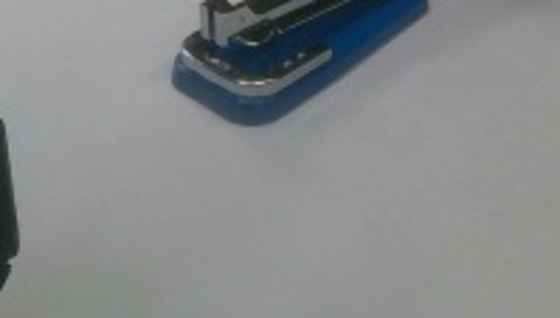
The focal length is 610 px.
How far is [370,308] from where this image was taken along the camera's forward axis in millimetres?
179

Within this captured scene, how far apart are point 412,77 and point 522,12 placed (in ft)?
0.285

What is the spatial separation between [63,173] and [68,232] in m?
0.029

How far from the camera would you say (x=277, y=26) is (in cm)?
24.7

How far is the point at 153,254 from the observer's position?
0.192 meters

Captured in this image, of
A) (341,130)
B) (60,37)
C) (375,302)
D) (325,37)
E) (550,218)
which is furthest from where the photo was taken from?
(60,37)

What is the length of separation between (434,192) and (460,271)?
33 millimetres

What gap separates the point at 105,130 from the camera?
23.7 centimetres

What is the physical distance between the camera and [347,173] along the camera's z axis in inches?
8.67

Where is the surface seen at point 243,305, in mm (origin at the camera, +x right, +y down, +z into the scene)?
(-11, 42, 180)

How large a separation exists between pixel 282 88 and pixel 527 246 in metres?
0.103

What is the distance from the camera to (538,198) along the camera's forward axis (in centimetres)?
21.2

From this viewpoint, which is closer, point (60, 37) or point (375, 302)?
point (375, 302)

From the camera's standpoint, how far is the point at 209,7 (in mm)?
231

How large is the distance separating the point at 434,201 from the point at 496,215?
0.020 metres

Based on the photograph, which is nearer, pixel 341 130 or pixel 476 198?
pixel 476 198

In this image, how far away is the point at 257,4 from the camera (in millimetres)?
246

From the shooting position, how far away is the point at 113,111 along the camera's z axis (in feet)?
0.808

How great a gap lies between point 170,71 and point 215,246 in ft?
0.339

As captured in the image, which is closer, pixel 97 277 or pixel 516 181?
pixel 97 277

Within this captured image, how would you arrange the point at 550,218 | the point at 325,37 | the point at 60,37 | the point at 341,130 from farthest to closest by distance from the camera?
the point at 60,37
the point at 325,37
the point at 341,130
the point at 550,218

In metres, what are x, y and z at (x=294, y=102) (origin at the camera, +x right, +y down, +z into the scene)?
(0.005, -0.023, 0.246)

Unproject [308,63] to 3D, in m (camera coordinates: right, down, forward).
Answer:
(0.011, -0.039, 0.248)
